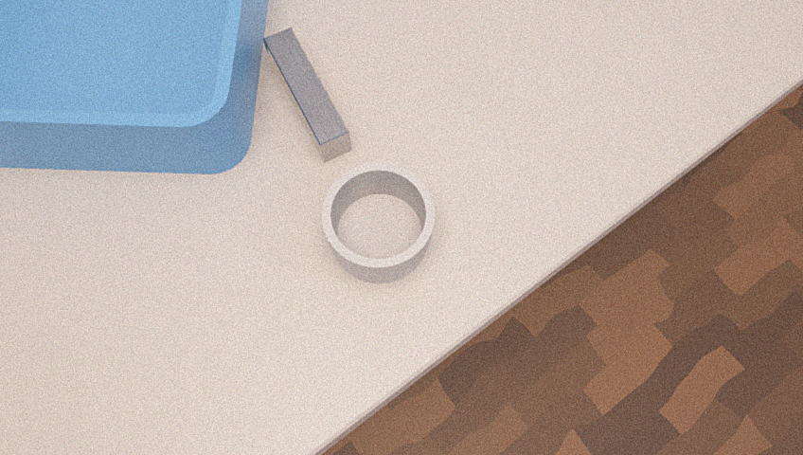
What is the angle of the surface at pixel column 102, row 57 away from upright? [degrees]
about 90 deg
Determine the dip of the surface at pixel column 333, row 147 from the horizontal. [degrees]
about 90 deg
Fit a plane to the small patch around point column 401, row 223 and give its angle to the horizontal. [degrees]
about 0 deg
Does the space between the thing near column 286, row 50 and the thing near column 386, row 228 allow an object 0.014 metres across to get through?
yes
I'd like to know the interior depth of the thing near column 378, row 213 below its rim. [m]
about 0.031 metres
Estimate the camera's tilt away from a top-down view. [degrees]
about 21 deg
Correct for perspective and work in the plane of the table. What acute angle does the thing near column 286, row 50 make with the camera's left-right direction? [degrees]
about 63 deg
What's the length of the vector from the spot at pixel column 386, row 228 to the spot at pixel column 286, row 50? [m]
about 0.132 metres
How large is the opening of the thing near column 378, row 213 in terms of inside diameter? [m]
about 0.053 metres
